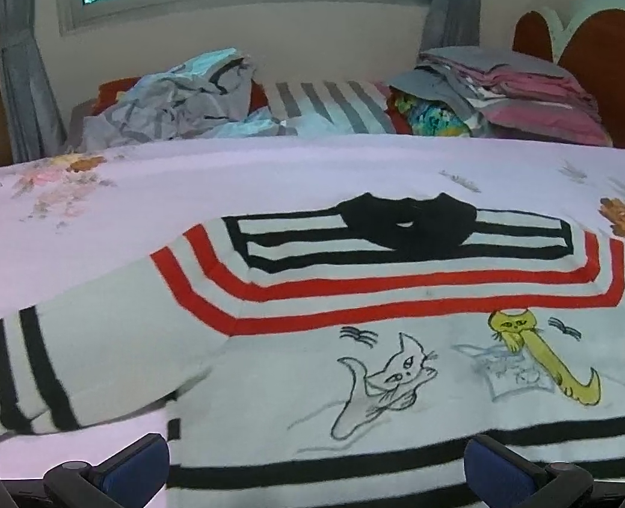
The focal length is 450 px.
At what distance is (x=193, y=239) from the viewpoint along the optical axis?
437 millimetres

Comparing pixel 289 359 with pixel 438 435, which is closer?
pixel 438 435

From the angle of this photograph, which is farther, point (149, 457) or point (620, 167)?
point (620, 167)

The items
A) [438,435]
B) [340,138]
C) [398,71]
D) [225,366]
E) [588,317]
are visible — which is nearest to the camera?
[438,435]

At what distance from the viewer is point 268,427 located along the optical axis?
28.3 cm

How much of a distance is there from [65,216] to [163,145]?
206 mm

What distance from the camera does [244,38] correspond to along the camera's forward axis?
1.76 meters

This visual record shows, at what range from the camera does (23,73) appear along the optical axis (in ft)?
4.92

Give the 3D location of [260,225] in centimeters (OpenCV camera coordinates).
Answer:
(-5.3, -3.0, 46.3)

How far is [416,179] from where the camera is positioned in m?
0.57

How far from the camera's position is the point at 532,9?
1710 millimetres

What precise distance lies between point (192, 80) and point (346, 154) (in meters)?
1.00

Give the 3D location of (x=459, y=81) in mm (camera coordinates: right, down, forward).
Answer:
(436, -540, 1253)

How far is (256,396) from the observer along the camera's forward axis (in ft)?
0.99

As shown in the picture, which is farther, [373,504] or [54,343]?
[54,343]

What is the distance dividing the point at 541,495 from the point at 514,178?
1.958ft

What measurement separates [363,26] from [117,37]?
1.05 meters

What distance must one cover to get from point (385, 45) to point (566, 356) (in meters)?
1.85

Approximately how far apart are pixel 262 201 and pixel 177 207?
0.325 ft

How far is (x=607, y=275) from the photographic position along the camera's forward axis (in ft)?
1.38

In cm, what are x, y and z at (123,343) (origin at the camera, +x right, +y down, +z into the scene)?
(-15.3, 6.8, 33.5)

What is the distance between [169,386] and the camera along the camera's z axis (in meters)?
0.30

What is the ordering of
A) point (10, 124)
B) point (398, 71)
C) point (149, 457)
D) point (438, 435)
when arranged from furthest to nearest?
point (398, 71) → point (10, 124) → point (438, 435) → point (149, 457)
